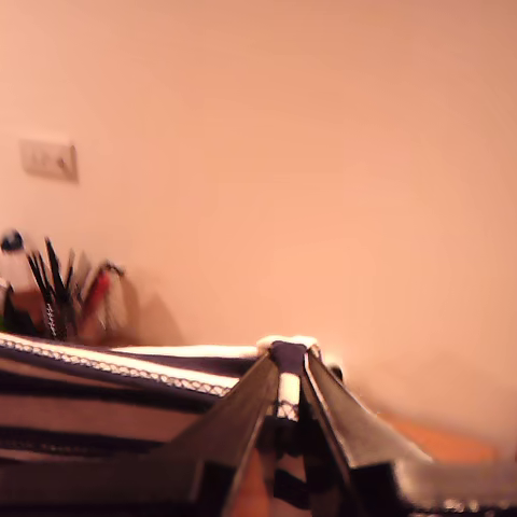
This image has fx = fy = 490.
distance camera the switch plate
(in mm)
1126 mm
To grasp the switch plate, what opening width is needed (mm)?
86 mm
